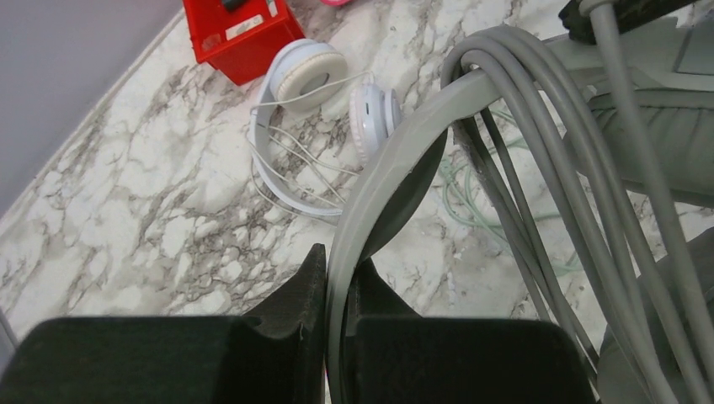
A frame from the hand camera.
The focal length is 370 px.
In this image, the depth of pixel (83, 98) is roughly 54.4 cm.
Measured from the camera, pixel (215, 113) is 49.5 cm away.
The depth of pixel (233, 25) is 50.9 cm.
